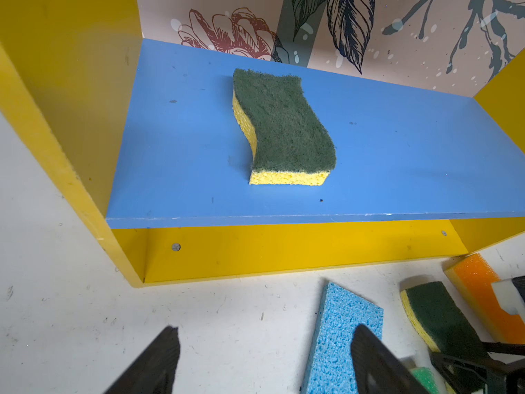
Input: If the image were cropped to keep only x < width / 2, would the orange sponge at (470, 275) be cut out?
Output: Yes.
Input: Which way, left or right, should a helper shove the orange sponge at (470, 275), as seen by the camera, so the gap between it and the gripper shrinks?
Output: Left.
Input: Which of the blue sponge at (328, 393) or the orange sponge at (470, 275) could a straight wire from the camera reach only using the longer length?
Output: The orange sponge.
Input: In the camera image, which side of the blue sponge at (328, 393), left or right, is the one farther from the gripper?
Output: Right.
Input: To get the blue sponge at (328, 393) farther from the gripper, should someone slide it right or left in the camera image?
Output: Right.
